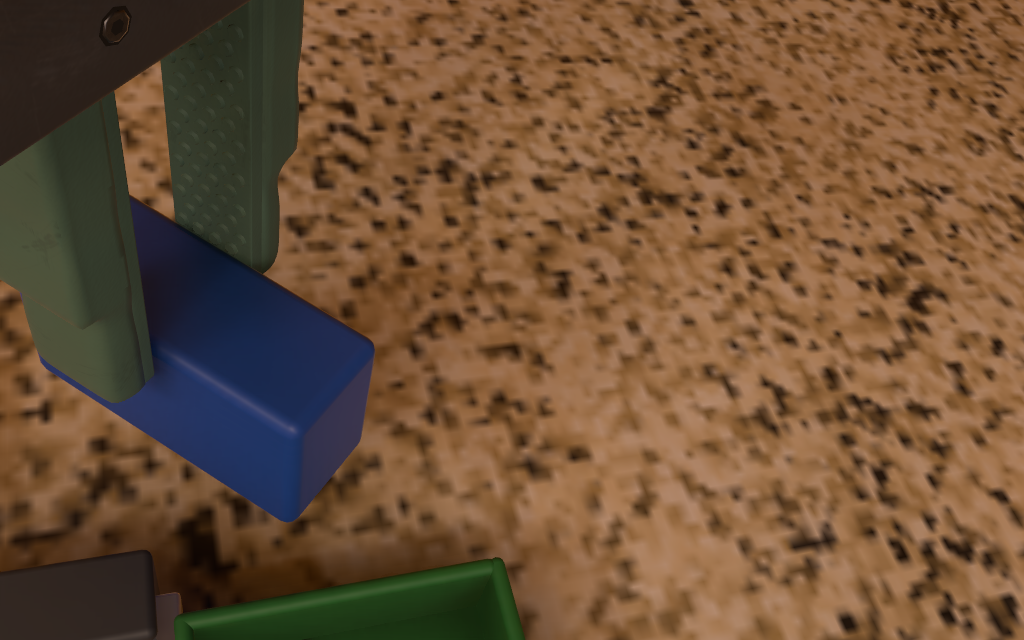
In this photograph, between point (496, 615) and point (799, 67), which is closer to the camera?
point (496, 615)

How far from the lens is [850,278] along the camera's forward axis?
348 millimetres

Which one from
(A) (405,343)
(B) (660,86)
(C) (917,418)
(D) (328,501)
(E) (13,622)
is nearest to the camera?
(E) (13,622)

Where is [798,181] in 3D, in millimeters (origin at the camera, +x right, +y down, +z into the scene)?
(110, -53, 375)

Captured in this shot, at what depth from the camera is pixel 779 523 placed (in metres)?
0.280

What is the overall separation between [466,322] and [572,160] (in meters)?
0.088

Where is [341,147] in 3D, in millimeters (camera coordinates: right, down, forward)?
(-59, -59, 336)

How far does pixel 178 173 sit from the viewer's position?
193 millimetres

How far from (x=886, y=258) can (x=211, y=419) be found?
0.261m

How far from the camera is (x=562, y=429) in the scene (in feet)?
0.934

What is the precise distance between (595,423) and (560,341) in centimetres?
3.0

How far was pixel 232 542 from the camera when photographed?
244 mm

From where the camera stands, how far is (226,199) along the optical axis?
19.1 cm

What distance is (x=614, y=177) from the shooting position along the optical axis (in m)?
0.355

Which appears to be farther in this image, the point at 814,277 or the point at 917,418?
the point at 814,277

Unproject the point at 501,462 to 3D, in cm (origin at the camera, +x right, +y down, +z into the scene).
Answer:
(-0.3, 4.0, 27.4)

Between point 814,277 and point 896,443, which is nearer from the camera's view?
point 896,443

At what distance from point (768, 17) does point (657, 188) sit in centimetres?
13.7

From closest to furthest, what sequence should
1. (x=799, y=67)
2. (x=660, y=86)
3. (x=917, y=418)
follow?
1. (x=917, y=418)
2. (x=660, y=86)
3. (x=799, y=67)

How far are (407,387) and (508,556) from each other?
58mm

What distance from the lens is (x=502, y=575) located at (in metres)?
0.226

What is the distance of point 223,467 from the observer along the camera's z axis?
8.03 inches

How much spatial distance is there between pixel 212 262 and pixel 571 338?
13.5 centimetres
